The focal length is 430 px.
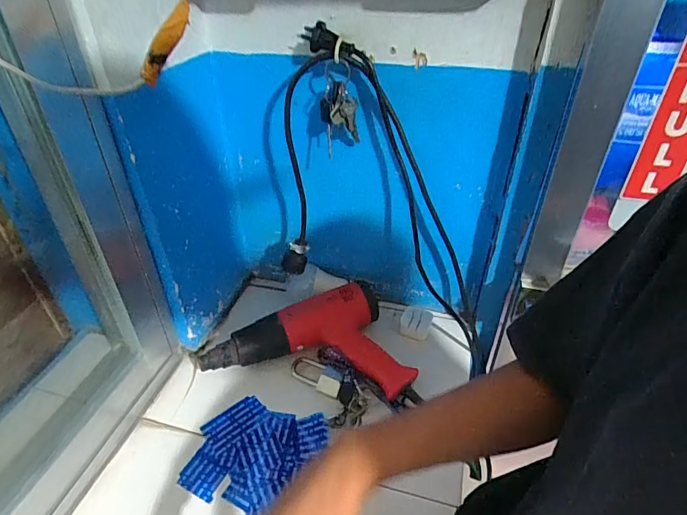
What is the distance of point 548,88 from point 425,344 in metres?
0.383

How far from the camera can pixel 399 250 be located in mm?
692

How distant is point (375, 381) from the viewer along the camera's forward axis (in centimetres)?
60.0

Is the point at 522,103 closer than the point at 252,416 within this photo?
Yes

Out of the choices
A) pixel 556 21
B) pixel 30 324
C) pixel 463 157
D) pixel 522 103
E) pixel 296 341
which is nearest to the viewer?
pixel 556 21

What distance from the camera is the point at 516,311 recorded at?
597 mm

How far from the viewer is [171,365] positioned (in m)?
0.627

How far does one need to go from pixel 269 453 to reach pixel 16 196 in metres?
0.441

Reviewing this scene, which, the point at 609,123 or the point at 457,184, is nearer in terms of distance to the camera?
the point at 609,123

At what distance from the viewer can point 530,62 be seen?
0.480 meters

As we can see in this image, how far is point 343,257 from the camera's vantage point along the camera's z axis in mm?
714

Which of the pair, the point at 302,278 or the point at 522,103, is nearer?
the point at 522,103

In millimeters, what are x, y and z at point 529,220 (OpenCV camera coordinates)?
(249, -49, 578)

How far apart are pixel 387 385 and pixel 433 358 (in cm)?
8.9

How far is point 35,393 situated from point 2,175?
1.003 ft

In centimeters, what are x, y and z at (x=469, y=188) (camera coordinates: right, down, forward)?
(17.0, -9.3, 58.4)

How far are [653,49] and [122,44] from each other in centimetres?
51.2

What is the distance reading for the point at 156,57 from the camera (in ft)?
1.243

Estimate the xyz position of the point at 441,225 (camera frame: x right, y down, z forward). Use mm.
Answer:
(143, -46, 633)

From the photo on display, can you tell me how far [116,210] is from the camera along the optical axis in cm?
50.0

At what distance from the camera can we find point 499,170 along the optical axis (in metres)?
0.565

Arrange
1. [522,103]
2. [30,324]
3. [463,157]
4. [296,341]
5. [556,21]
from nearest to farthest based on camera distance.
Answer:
[556,21]
[522,103]
[463,157]
[296,341]
[30,324]

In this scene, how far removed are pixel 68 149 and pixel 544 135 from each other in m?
0.522
